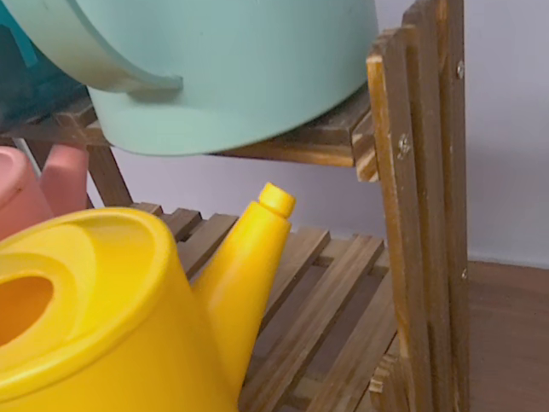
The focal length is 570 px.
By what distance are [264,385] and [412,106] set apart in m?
0.145

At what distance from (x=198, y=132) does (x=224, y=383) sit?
0.091 m

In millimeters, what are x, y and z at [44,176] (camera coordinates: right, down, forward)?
(-131, -13, 339)

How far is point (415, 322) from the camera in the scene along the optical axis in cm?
28.4

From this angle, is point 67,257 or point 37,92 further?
point 37,92

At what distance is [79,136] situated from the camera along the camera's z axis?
328mm

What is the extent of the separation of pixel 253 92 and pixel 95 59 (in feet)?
0.192

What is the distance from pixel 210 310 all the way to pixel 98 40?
0.099 m

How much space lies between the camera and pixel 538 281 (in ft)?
1.749

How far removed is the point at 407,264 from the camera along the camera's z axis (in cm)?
26.4

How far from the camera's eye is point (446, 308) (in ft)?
1.086

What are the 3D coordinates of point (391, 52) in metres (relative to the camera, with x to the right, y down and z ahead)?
(0.043, -0.050, 0.224)

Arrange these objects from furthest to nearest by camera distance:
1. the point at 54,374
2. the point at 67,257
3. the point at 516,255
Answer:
1. the point at 516,255
2. the point at 67,257
3. the point at 54,374

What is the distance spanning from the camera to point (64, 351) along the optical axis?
171 millimetres

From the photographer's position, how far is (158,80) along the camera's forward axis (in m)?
0.211

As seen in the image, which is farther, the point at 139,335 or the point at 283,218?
the point at 283,218

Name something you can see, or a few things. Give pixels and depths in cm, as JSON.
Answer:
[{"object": "yellow can", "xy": [85, 395], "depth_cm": 17.5}]

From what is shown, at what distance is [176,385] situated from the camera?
194 mm
